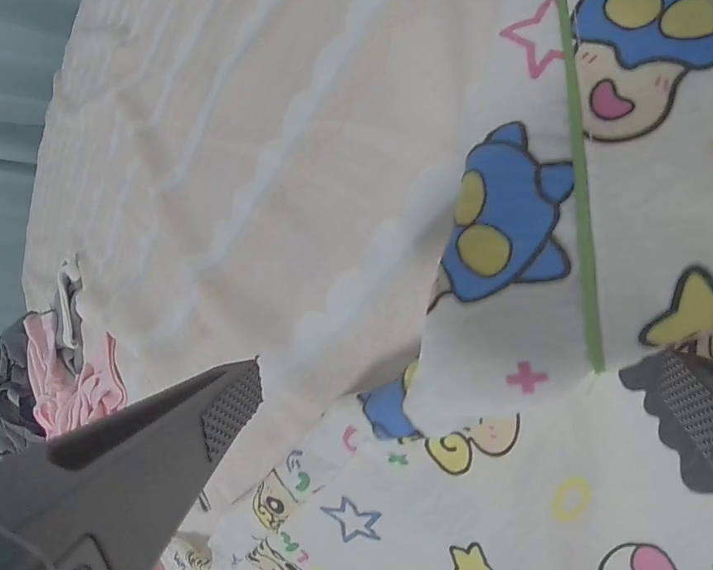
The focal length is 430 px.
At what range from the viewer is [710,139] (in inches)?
2.42

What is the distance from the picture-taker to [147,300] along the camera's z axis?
32.3cm

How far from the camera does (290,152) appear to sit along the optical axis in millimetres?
188

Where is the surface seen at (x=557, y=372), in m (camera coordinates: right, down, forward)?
(0.041, 0.020, 0.086)

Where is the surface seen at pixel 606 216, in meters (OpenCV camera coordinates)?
(0.050, -0.012, 0.077)

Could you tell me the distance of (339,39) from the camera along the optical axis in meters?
0.16

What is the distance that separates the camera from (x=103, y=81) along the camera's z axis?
453 millimetres

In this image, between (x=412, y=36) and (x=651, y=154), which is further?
(x=412, y=36)

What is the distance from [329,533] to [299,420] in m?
0.05

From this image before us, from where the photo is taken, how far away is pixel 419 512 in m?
0.15

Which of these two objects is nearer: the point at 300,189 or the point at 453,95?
the point at 453,95

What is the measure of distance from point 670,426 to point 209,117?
26.2cm

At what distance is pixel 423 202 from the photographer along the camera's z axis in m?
0.14

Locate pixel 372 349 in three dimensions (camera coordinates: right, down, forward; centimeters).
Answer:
(0.5, 2.3, 15.7)

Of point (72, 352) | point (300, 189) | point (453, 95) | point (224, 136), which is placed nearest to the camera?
point (453, 95)

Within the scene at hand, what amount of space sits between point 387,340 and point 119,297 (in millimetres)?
313

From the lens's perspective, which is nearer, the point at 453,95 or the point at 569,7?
the point at 569,7

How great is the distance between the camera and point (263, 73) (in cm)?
20.0

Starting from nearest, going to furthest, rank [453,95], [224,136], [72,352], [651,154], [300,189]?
1. [651,154]
2. [453,95]
3. [300,189]
4. [224,136]
5. [72,352]

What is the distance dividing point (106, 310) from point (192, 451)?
0.39m

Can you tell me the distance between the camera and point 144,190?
12.73 inches

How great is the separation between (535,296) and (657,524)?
7.7 cm

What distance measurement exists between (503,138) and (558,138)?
1.4 cm
